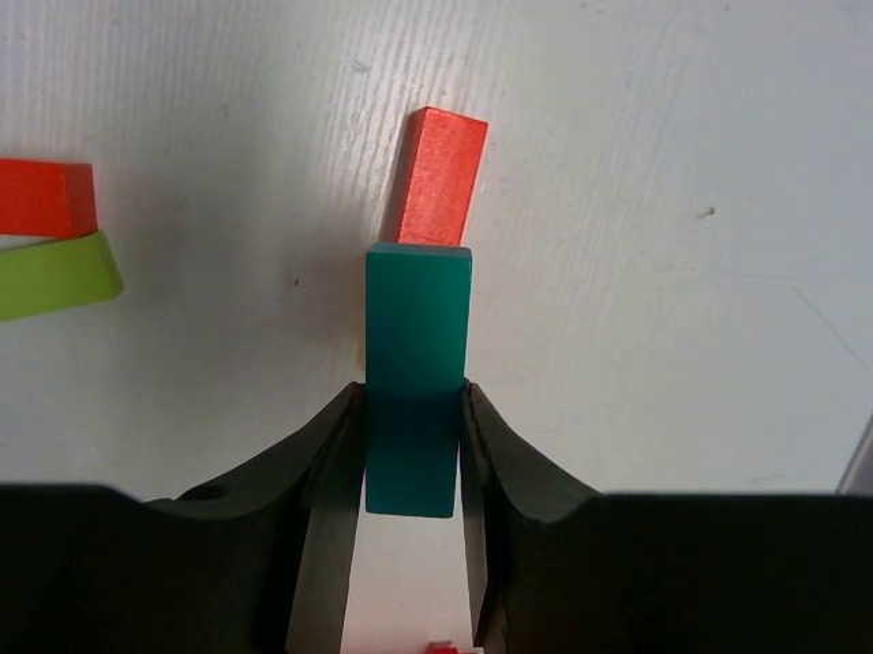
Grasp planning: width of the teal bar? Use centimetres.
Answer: 2.5 centimeters
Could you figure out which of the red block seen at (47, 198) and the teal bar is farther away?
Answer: the red block
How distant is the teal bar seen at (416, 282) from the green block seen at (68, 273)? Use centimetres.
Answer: 14.6 centimeters
